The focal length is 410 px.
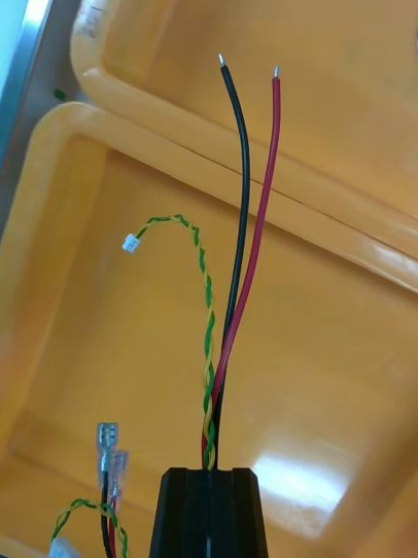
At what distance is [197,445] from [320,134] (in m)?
0.245

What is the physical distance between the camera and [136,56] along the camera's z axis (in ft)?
0.752

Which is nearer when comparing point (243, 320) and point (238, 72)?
point (238, 72)

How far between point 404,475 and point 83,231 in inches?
11.97

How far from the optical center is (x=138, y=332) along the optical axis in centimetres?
29.8

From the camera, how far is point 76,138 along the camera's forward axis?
0.676 feet

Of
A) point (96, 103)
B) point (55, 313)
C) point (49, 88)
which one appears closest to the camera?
point (96, 103)

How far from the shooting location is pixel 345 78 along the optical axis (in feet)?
0.791

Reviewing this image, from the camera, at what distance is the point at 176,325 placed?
294 mm

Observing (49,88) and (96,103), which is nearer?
(96,103)

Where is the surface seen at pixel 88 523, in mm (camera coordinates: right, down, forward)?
(-97, 197, 322)

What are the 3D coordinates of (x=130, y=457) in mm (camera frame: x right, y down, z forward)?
(-64, 146, 329)

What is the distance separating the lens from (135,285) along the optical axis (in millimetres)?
289

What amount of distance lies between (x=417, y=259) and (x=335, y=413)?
14.9cm

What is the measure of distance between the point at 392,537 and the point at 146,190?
1.061ft

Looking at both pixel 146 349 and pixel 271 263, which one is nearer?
pixel 271 263

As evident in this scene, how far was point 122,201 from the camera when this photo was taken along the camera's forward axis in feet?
0.897

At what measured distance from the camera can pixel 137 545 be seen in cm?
32.4

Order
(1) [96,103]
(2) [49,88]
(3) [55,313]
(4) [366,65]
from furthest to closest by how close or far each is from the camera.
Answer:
(3) [55,313], (2) [49,88], (4) [366,65], (1) [96,103]

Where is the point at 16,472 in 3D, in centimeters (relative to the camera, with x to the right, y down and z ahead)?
(-15.5, 15.6, 32.4)

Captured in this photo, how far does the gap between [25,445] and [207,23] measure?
34.0cm

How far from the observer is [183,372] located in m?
0.304

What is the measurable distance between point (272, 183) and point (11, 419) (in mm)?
275
